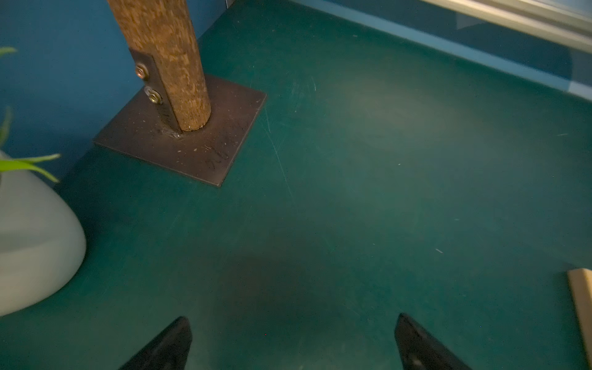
depth of the point at [134, 177]
Write numbers in words. -> Eight inches
From the camera's point of view, is the dark plate @ [198, 150] or the point at [385, 358] farther away? -> The dark plate @ [198, 150]
I need to know: is the point at [463, 111] over 5.9 inches from the camera? -> Yes
